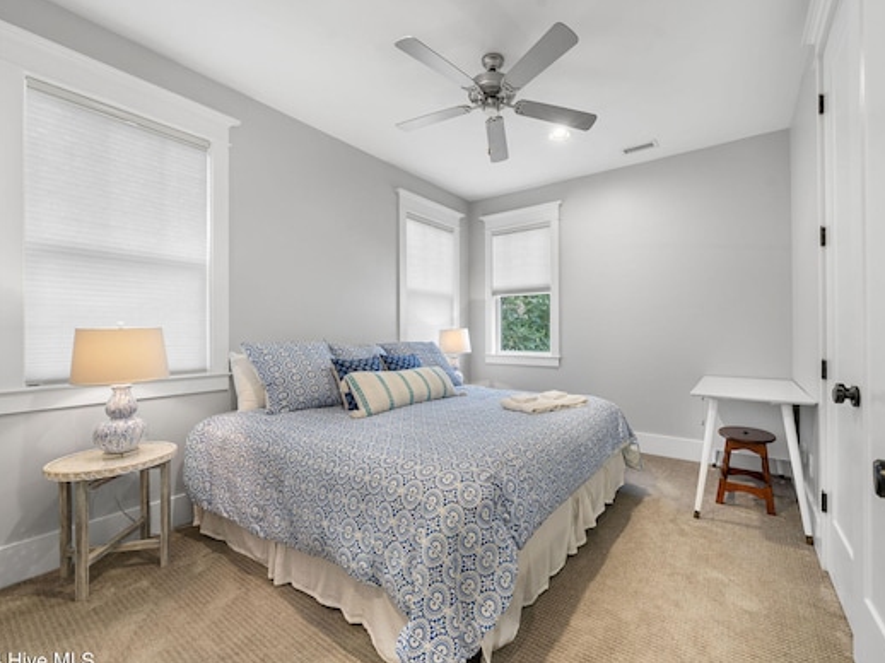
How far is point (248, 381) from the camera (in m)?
2.602
